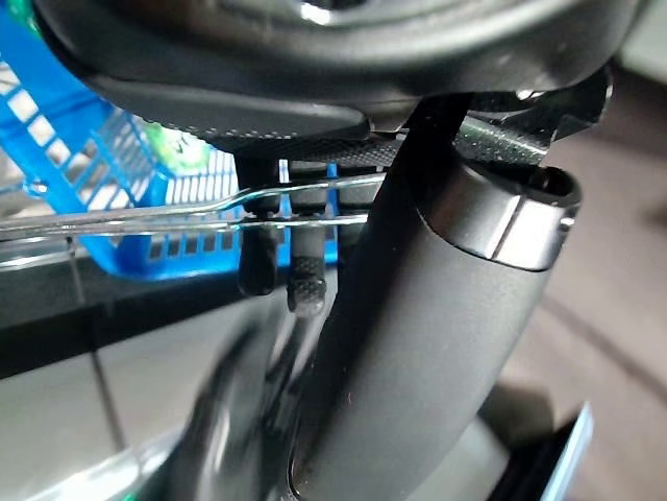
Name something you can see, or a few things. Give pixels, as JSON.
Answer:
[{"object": "metal wire handle", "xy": [302, 188]}]

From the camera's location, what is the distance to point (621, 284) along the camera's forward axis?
0.865 meters

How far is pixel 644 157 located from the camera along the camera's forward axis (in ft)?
2.510

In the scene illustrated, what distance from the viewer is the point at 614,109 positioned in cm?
77.3

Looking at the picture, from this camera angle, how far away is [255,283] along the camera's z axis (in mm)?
194

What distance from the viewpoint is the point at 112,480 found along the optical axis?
0.441 meters

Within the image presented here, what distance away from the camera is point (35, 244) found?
60.7 centimetres

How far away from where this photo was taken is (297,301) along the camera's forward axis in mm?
192
